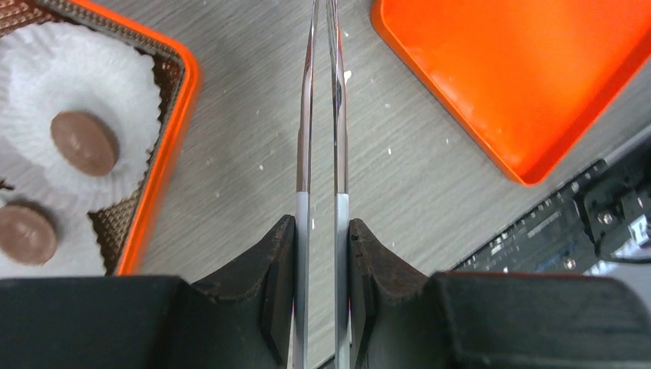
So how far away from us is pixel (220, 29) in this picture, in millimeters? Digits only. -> 198
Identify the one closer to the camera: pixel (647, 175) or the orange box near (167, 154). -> orange box near (167, 154)
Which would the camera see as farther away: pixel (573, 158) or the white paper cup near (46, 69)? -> pixel (573, 158)
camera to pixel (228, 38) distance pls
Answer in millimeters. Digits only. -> 201
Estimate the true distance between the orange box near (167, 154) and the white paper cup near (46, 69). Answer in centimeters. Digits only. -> 8.3
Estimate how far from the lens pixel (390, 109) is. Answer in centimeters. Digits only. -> 24.1
